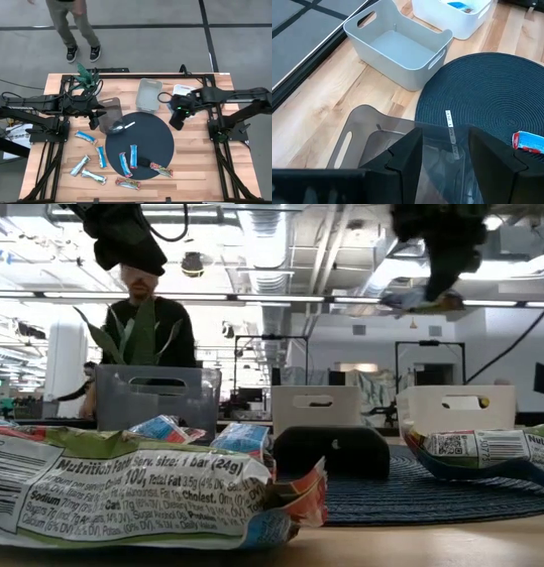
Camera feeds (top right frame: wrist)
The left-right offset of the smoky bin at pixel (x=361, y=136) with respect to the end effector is 13.8 centimeters left.
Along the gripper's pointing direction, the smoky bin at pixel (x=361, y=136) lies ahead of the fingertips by 19.7 centimeters.
